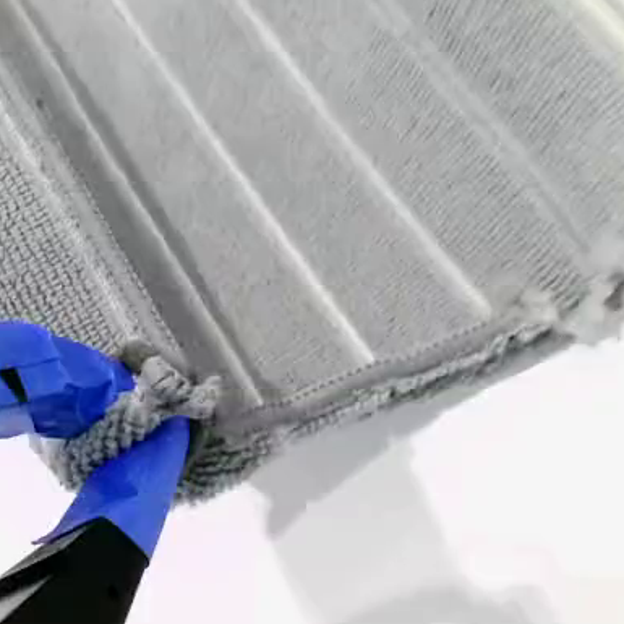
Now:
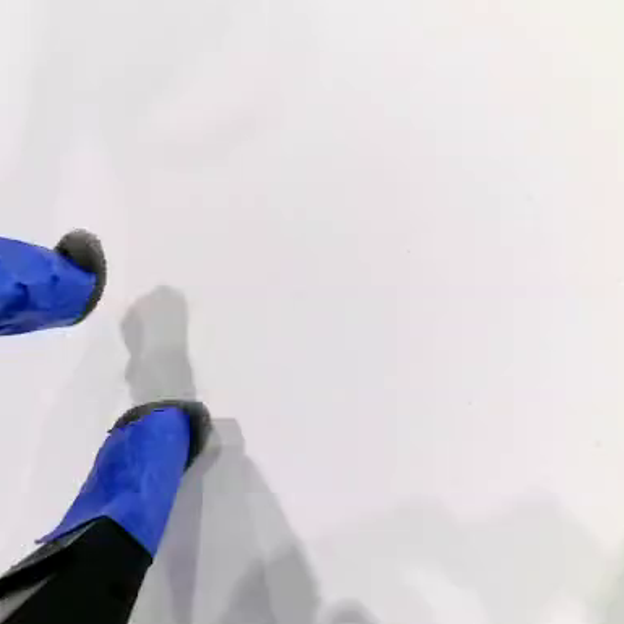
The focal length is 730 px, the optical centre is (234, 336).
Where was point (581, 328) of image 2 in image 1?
out of view
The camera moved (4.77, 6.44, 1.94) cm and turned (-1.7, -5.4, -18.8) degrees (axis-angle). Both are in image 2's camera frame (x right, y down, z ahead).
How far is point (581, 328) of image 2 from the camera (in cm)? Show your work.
In image 1: out of view, so can't triangulate
Estimated depth ≈ 11.1 cm
